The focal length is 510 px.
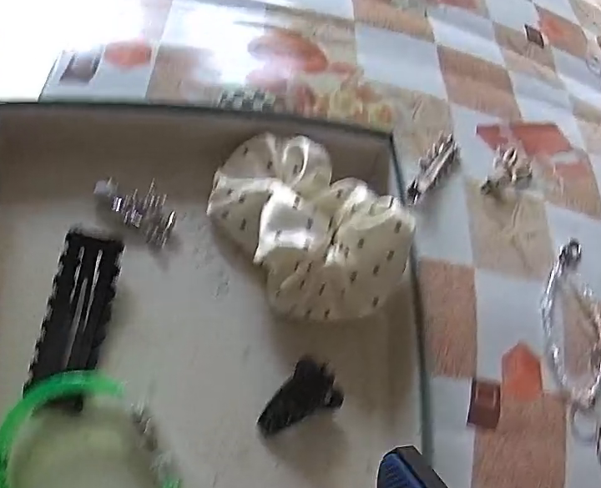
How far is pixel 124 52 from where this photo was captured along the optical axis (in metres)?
0.30

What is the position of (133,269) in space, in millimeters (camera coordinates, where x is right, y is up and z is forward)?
(-78, -12, 230)

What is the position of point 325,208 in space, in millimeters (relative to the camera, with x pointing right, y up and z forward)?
(12, 17, 247)

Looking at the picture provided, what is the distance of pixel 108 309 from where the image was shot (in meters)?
0.21

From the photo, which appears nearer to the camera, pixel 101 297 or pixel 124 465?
pixel 124 465

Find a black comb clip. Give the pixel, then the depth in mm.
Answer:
(79, 304), 209 mm

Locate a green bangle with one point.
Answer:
[83, 469]

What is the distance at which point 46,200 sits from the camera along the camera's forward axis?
23.7 centimetres

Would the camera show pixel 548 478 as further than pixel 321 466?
Yes

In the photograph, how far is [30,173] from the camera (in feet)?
0.79

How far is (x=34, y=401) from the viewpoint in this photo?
0.18 meters

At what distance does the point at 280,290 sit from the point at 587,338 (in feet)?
0.68

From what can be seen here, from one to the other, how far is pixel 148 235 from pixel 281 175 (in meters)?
0.07

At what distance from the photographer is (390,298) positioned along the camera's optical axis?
25.1cm

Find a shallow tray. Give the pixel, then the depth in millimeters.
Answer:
(214,482), 196 millimeters

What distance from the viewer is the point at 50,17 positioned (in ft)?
3.59

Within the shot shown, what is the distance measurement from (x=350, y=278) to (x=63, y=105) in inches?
6.40

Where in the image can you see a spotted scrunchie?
[314, 236]

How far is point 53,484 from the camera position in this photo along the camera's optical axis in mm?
177

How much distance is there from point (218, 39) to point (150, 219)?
0.15 m

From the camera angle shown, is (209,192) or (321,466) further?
(209,192)
